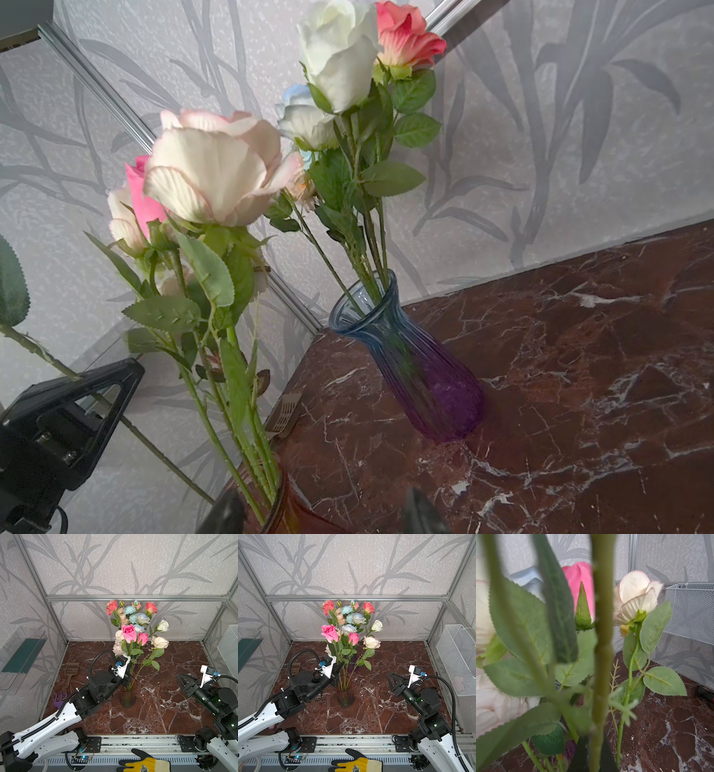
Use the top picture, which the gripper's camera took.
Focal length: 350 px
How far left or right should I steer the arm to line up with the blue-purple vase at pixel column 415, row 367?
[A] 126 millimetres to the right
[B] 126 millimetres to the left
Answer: [A] 126 millimetres to the right
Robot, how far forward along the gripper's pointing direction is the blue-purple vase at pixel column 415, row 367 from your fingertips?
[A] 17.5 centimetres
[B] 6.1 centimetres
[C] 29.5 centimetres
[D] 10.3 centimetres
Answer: [C] 29.5 centimetres
